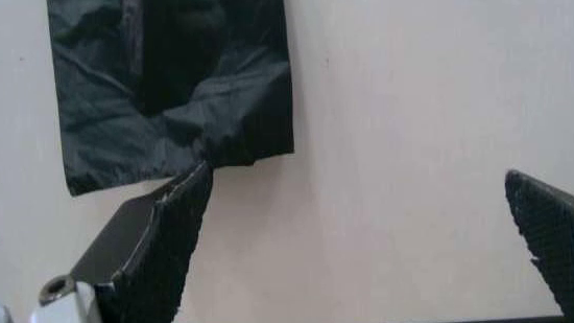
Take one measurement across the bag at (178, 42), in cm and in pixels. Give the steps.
Physical size ≈ 29.1 cm
Edges: (52, 56), (285, 31)
Apparent size = √((285 - 52)² + (56 - 31)²) = 234 px
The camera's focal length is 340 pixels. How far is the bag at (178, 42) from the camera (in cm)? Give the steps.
Distance from the camera = focal length × physical size / apparent size = 340 × 29.1 / 234 = 42.3 cm
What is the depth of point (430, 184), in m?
0.57
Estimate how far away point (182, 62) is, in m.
0.46
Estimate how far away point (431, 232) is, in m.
0.60
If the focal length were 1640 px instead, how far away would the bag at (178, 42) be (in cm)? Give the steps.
Distance from the camera = focal length × physical size / apparent size = 1640 × 29.1 / 234 = 203.9 cm
